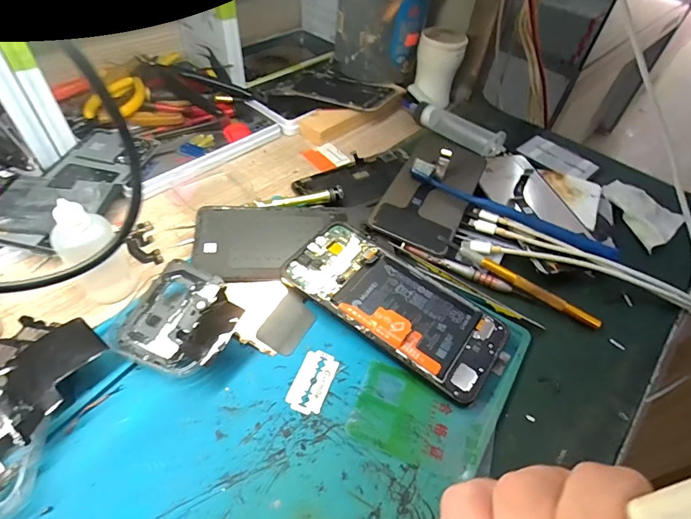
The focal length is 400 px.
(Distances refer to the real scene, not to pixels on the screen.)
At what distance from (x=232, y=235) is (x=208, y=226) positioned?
2.1cm

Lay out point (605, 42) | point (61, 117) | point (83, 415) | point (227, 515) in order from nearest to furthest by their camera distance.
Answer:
point (227, 515)
point (83, 415)
point (61, 117)
point (605, 42)

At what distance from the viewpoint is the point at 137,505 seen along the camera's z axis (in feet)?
0.686

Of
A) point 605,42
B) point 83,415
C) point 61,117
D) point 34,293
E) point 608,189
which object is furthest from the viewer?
point 605,42

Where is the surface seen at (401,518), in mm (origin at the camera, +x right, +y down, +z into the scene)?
(30, 138, 213)

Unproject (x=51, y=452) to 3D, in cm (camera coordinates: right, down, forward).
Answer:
(-16.2, 10.7, 21.9)

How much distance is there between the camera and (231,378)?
0.843 ft

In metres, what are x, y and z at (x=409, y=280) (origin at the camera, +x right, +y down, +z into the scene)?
(0.049, 0.016, 0.302)

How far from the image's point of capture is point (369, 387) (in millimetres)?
258

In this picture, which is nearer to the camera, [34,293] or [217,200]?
[34,293]

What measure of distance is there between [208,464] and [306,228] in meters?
0.186

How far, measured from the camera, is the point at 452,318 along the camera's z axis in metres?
0.286

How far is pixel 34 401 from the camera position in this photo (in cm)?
21.8

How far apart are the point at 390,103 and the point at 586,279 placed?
0.302 metres

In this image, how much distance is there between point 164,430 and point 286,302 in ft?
0.361

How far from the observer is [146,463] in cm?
22.2

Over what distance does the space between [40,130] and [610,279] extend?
0.504m

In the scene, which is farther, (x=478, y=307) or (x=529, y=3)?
(x=529, y=3)

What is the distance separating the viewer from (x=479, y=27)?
458mm

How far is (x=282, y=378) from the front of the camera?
0.852 feet

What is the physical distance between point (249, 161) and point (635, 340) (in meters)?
0.377

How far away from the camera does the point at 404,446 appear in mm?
237

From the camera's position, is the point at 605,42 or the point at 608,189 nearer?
the point at 608,189
